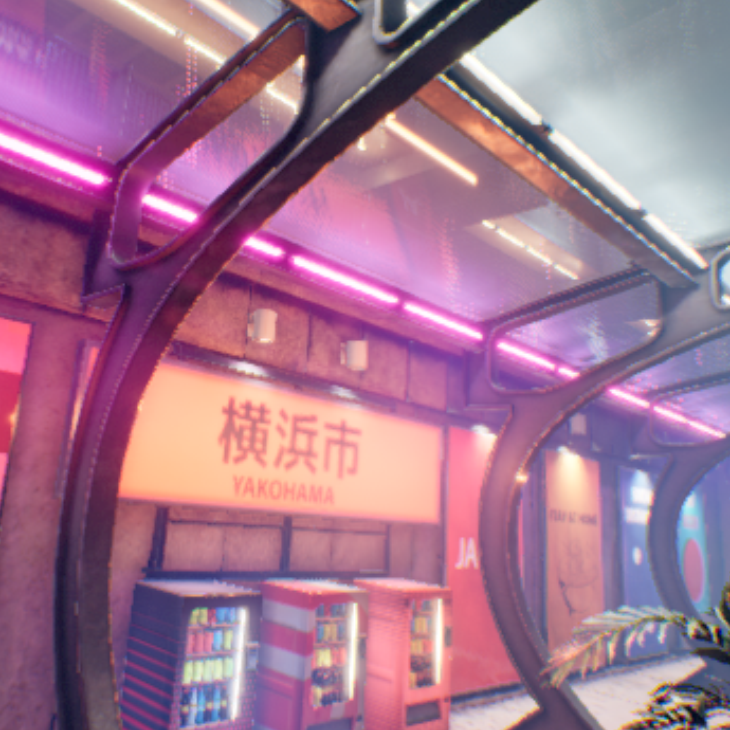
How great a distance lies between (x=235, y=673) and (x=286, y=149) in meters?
5.52

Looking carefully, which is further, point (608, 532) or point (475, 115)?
point (608, 532)

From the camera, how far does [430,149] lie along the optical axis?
68.3ft

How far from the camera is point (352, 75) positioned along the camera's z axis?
15.2ft

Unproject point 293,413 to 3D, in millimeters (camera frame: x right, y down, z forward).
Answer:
(-1025, 647, 9241)

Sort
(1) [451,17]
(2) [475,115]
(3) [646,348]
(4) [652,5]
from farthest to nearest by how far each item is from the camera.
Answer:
1. (4) [652,5]
2. (3) [646,348]
3. (2) [475,115]
4. (1) [451,17]

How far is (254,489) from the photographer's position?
8.60 metres

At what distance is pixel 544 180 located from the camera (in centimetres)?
709

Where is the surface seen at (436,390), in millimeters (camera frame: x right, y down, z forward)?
(1177, 416, 12461)

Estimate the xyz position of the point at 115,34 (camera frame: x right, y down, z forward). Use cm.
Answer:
(-724, -961, 1816)

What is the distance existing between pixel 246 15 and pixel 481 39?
14069 millimetres

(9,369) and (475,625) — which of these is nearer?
(9,369)

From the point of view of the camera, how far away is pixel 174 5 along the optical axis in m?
14.7

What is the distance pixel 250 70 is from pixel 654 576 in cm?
1493

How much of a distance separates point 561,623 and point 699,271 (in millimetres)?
8146

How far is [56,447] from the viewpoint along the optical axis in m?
6.83

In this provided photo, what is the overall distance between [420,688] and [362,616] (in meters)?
1.60

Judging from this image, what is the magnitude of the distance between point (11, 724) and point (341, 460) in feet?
17.0

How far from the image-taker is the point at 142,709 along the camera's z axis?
6802 mm

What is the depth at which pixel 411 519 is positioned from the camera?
11.1 metres

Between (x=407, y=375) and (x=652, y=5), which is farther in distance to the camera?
(x=652, y=5)

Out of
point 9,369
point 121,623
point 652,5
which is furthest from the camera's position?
point 652,5

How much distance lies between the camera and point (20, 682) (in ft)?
21.0
